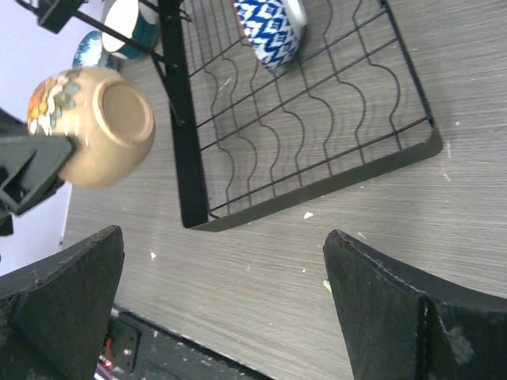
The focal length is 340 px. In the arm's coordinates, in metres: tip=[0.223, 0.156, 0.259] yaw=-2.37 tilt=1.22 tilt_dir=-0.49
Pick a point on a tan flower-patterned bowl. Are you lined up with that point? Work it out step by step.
Tan flower-patterned bowl: at (87, 105)
Spot straight below the gripper: (387, 258)
Gap right in the image ≈ -0.147 m
Gap up in the image ≈ 0.115 m
Image right, in the arm's axes = (cos(yaw), sin(yaw)) = (cos(-2.37), sin(-2.37)) = (-0.717, -0.697)
Image up, in the arm's axes = (-sin(yaw), cos(yaw)) = (0.697, -0.717)
Move = gap right * image right + gap up * image up = -0.147 * (-0.717, -0.697) + 0.115 * (0.697, -0.717) = (0.186, 0.020) m
Target = tip + move = (0.223, 0.156) + (0.186, 0.020) = (0.409, 0.176) m
Distance to move = sqrt(0.186^2 + 0.020^2) = 0.187 m
Lined up (within 0.02 m)? 0.187 >= 0.02, so no
